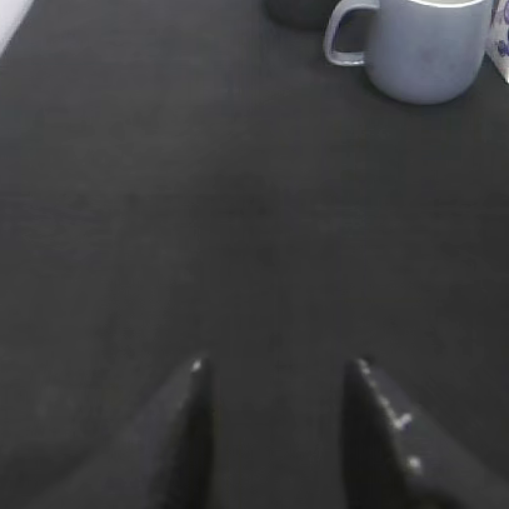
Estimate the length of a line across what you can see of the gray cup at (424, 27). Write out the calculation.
Real size ≈ 11.1 cm
Endpoints: (335, 8), (486, 41)
Apparent size = √((486 − 335)² + (41 − 8)²) = 155 px
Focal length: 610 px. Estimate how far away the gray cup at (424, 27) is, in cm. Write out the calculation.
Distance = focal length × real size / apparent size = 610 × 11.1 / 155 = 43.7 cm
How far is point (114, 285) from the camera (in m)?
0.348
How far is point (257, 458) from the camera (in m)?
0.282
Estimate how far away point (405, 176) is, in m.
0.414
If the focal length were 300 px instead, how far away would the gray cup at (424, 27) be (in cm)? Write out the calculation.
Distance = focal length × real size / apparent size = 300 × 11.1 / 155 = 21.5 cm
